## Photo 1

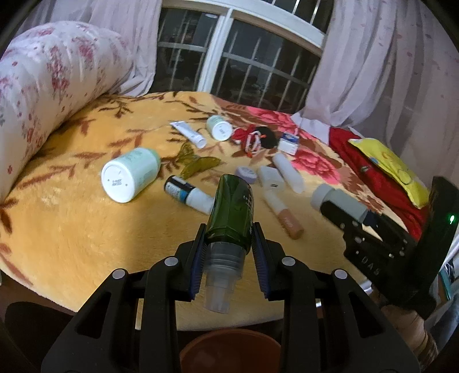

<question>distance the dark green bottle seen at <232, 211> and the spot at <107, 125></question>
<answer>Around 13.2 in.</answer>
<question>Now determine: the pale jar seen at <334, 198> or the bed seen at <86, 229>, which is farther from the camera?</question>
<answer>The pale jar.</answer>
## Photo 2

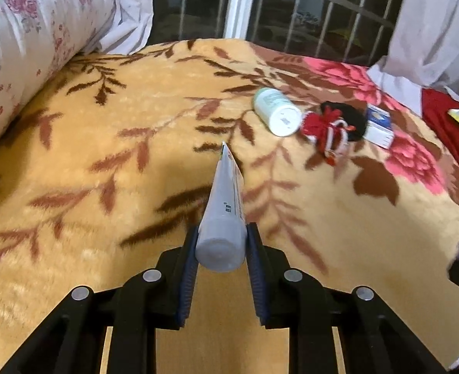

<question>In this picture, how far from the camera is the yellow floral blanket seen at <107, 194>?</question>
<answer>Around 7.6 in.</answer>
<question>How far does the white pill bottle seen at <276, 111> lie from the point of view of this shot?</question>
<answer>Around 10.8 in.</answer>
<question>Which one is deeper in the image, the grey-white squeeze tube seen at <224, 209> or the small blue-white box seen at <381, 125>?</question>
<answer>The small blue-white box.</answer>
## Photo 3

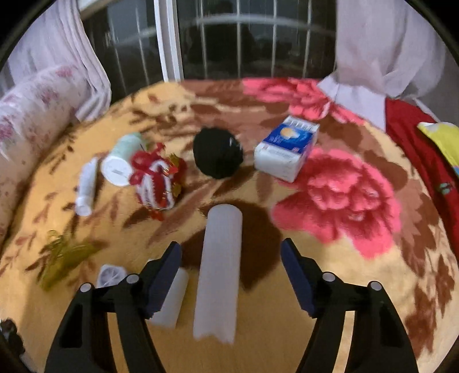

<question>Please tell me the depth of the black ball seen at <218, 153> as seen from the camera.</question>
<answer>Around 6.9 in.</answer>
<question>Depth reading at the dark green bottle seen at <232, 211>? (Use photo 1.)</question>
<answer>Around 4.6 in.</answer>
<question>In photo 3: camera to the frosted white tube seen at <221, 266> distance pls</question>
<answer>Around 4.8 in.</answer>
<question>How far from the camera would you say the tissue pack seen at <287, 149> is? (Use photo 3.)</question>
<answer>Around 7.2 in.</answer>
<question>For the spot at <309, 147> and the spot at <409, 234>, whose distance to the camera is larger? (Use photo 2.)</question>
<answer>The spot at <309, 147>.</answer>
